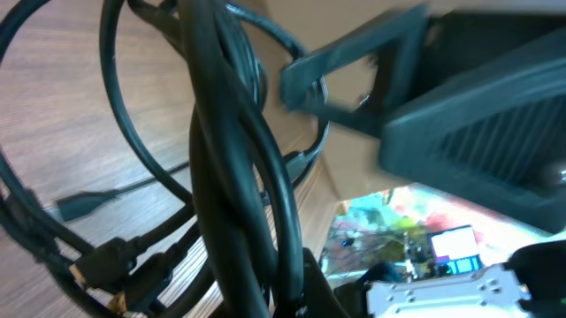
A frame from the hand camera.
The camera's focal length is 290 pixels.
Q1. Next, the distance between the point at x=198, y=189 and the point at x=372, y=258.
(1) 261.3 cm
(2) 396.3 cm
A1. (1)

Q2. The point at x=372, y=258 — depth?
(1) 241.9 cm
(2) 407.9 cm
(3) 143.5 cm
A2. (1)

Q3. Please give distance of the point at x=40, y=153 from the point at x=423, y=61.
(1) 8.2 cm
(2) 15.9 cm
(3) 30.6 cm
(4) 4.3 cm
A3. (3)

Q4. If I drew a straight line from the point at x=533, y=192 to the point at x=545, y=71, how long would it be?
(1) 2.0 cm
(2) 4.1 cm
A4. (2)

